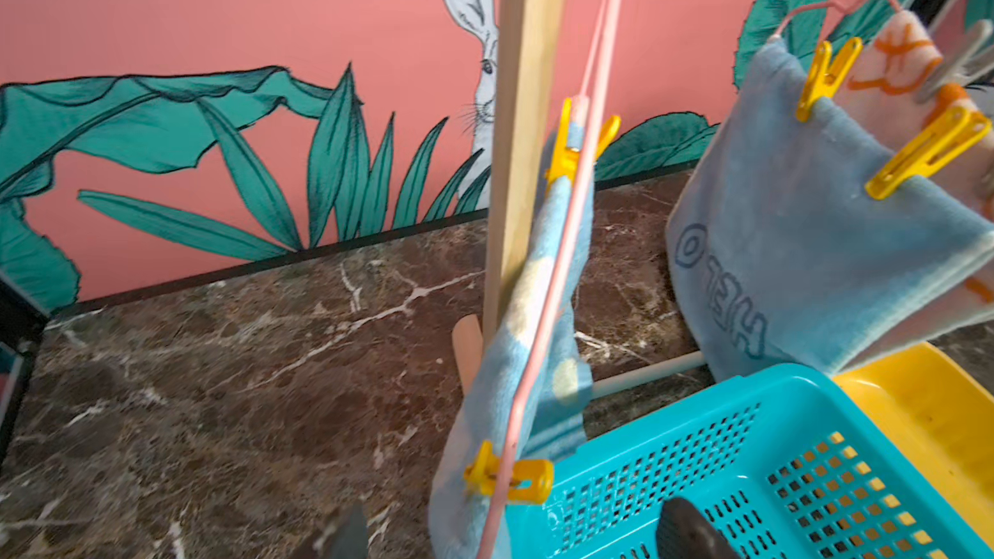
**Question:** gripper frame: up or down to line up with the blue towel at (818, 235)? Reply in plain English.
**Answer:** For pointing at the blue towel at (818, 235), the required vertical shift in the tool frame is down.

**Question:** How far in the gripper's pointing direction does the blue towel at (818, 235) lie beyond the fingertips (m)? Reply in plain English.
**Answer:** To be level with the blue towel at (818, 235), the gripper must still advance 0.217 metres.

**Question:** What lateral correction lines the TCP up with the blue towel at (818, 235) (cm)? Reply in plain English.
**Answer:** The lateral shift required before the jaws line up with the blue towel at (818, 235) is 21.9 centimetres right.

